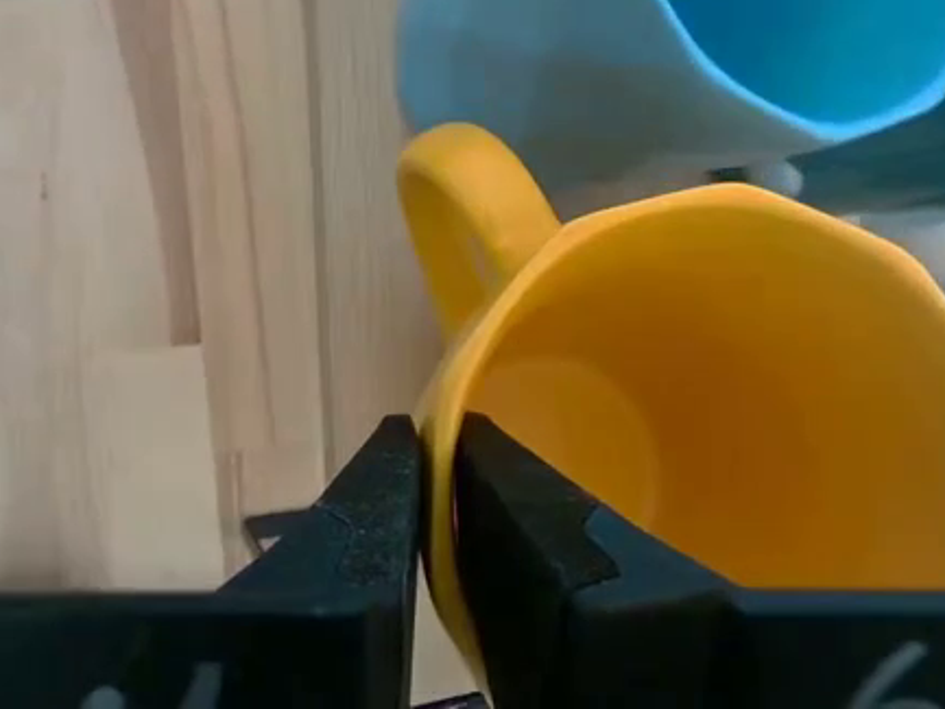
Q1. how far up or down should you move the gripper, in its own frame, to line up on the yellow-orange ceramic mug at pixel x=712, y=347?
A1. Up 0.7 cm

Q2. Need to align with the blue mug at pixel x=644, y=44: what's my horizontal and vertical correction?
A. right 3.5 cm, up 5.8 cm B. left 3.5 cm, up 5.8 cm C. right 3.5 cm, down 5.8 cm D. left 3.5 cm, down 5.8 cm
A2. A.

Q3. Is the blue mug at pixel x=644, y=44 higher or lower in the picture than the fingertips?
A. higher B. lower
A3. A.

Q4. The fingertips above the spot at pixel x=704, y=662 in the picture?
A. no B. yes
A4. B.

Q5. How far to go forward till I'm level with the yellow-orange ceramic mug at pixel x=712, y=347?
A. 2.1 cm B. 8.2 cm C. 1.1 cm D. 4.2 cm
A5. A.

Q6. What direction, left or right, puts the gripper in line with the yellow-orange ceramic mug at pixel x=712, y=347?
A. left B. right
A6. B.

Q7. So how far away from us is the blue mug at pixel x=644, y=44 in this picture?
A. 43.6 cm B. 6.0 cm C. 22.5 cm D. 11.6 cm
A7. D.

